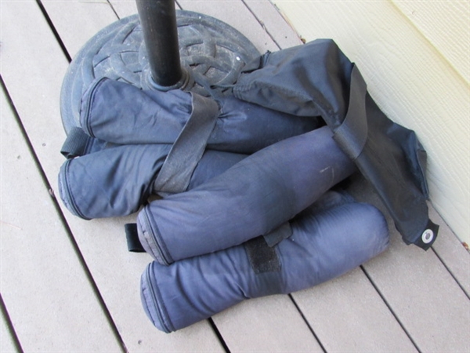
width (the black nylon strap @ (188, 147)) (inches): 2
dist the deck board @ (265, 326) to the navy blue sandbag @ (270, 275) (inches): 4
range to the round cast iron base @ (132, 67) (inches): 47
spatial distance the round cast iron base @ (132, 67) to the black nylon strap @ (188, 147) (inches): 8
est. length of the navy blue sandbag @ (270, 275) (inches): 16
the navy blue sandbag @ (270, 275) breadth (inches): 5
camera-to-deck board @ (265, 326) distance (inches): 45
